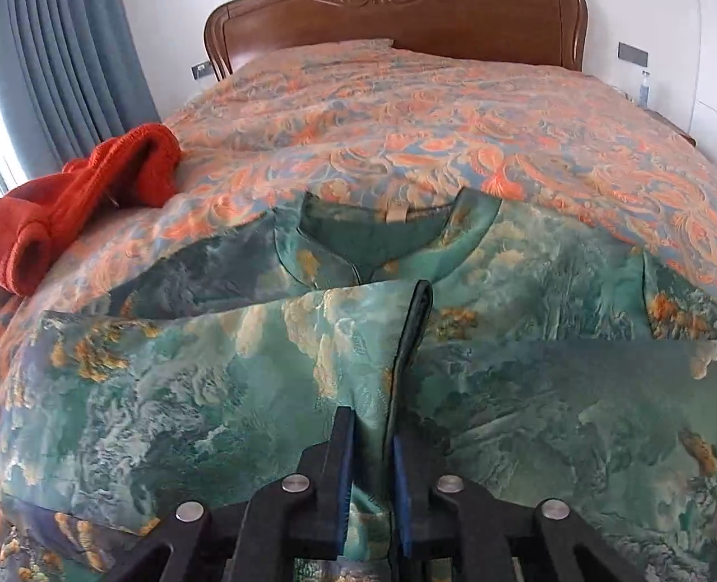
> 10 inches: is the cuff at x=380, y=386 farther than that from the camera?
nope
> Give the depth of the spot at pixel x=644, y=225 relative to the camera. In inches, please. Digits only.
9
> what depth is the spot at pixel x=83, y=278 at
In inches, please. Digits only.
12
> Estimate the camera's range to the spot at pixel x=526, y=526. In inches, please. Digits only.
2
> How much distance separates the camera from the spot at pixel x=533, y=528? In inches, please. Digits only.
2
